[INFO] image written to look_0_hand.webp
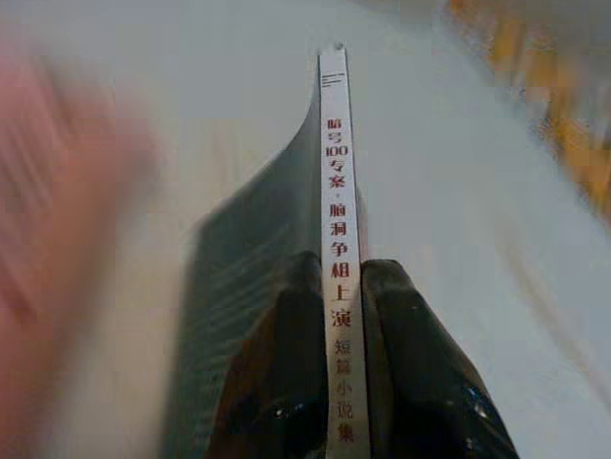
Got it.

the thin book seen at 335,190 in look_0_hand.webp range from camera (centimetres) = 10.1
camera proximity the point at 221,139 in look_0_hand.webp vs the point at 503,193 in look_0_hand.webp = point at 221,139 in look_0_hand.webp
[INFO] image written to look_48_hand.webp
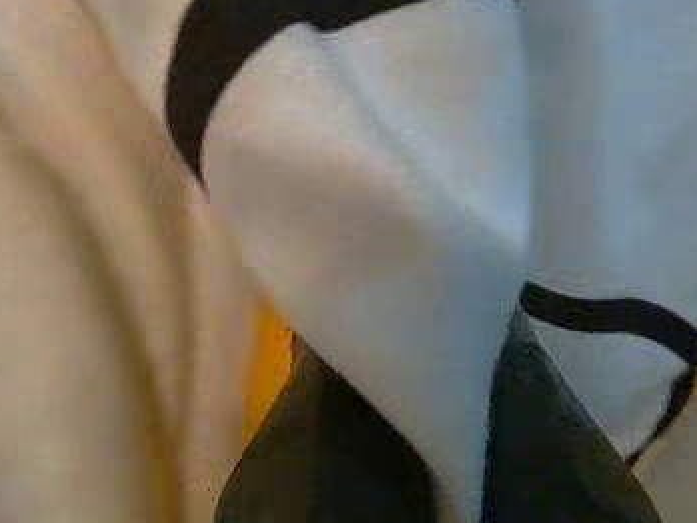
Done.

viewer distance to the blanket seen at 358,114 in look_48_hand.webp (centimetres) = 6.3
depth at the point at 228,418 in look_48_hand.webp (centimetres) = 10.4
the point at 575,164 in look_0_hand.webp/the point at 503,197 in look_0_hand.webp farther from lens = point at 575,164 in look_0_hand.webp
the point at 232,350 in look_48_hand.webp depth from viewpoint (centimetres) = 10.3
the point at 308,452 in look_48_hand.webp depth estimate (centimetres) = 6.3
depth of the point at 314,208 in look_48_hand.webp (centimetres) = 6.3
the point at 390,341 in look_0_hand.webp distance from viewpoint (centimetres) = 6.7
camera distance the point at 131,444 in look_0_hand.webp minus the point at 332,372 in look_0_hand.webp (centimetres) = 11.3
